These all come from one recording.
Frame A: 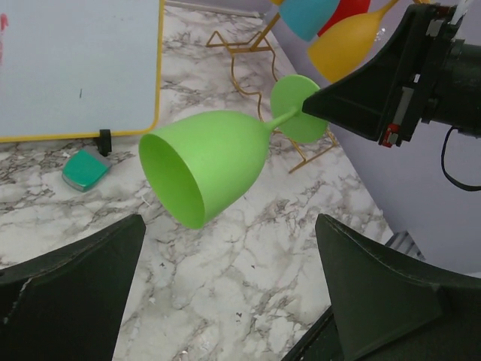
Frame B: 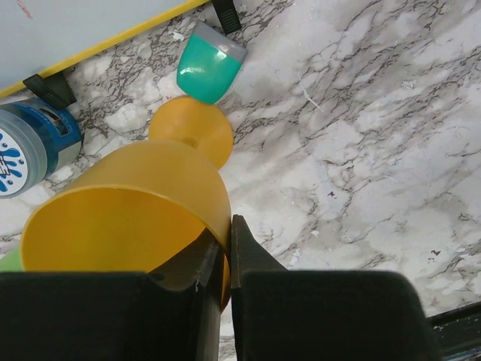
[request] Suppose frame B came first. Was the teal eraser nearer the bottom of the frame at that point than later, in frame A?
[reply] no
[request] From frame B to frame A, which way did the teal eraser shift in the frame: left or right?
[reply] left
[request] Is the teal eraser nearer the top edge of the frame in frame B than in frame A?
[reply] yes
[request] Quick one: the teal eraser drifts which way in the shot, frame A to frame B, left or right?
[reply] right
